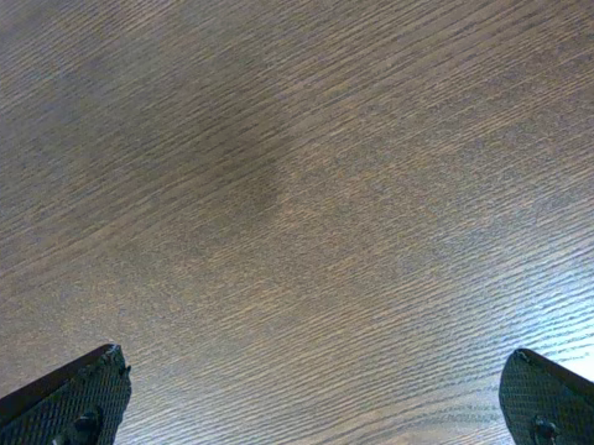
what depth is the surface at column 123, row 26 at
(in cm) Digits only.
23.6

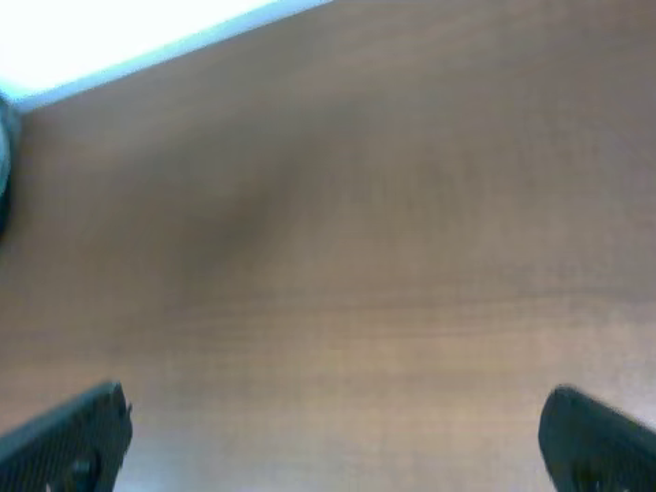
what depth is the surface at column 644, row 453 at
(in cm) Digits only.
6.5

